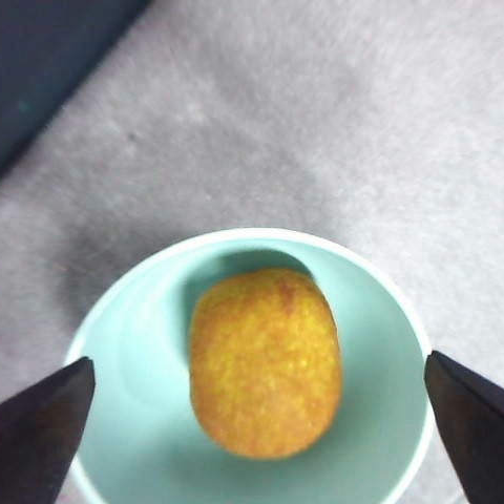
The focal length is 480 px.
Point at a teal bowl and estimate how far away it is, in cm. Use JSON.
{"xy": [140, 348], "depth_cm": 18.7}
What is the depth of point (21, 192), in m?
0.18
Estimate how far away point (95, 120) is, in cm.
18.2
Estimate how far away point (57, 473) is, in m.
0.10
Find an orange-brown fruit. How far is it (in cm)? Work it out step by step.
Pixel: (265, 360)
Opposite edges: (261, 269), (269, 458)
Span in the image = sqrt((269 - 261)**2 + (458 - 269)**2) = 189 px
Physical span ~ 6.6 cm
Depth = focal length * physical span / span in the image = 480 * 6.6 / 189 = 16.8 cm
